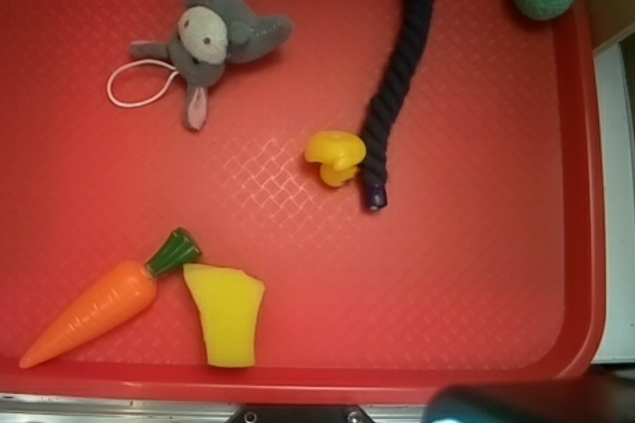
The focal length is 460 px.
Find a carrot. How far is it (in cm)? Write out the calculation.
Position in the image: (96, 300)
Opposite edges: (20, 361), (196, 244)
Size in the image = √((196 - 20)² + (361 - 244)²) = 211 px
True size ≈ 12.6 cm
Depth = focal length × true size / size in the image = 460 × 12.6 / 211 = 27.5 cm
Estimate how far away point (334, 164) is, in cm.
27.6
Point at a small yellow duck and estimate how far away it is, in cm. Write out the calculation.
Position in the image: (336, 155)
Opposite edges: (319, 132), (354, 176)
Size in the image = √((354 - 319)² + (176 - 132)²) = 56 px
True size ≈ 3.5 cm
Depth = focal length × true size / size in the image = 460 × 3.5 / 56 = 28.8 cm
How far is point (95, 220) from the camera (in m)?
0.288
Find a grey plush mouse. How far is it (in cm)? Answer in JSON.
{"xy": [208, 39], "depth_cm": 25.9}
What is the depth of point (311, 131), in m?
0.298
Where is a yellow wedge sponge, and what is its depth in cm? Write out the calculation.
Position in the image: (221, 315)
Opposite edges: (224, 268), (224, 367)
Size in the image = 367 - 268 = 99 px
True size ≈ 5.6 cm
Depth = focal length × true size / size in the image = 460 × 5.6 / 99 = 26.0 cm
